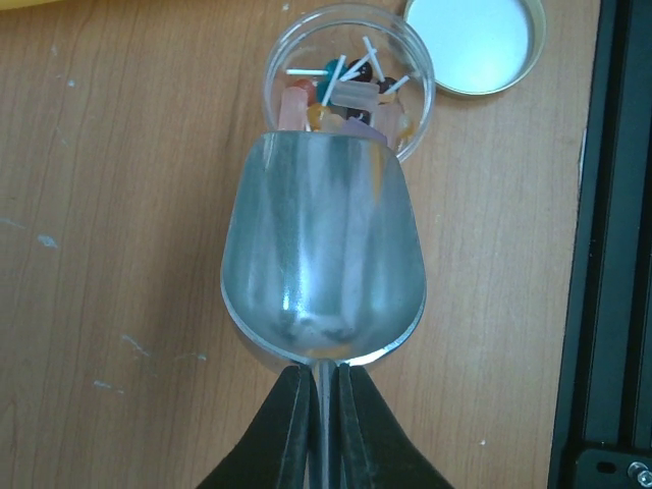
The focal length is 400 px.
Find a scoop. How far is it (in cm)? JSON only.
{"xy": [324, 272], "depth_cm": 11.9}
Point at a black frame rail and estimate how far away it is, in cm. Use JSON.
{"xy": [603, 423], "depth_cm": 23.5}
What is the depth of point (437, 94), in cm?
24.7
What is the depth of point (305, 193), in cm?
13.0
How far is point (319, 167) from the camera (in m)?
0.134
